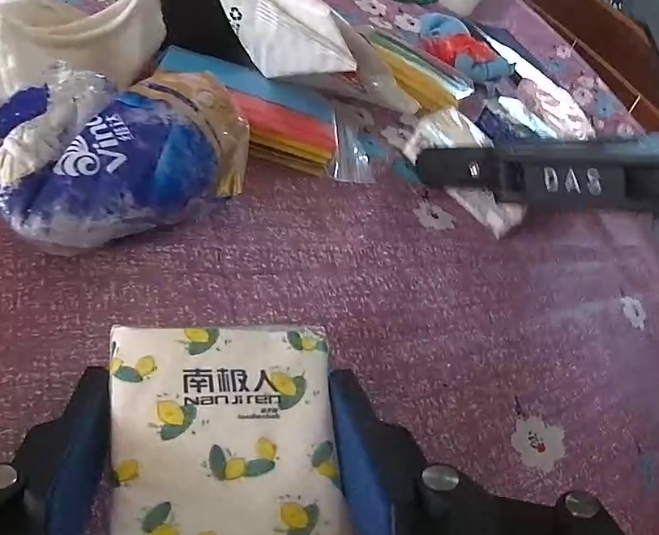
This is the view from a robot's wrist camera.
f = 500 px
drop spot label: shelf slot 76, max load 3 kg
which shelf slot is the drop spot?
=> The drop spot is shelf slot 76.
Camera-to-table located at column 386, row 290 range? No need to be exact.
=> 18 cm
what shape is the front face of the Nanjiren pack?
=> It's roughly rectangular.
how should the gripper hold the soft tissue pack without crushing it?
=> gently, by its two sides
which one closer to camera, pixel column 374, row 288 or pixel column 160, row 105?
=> Pixel column 160, row 105
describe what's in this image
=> A gripper holds a lemon-patterned Nanjiren pack over a purple flowered tablecloth, with a blue Vinda pack, colorful sheets and other clutter further back.
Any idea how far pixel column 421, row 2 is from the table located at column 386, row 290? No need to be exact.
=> 36 cm
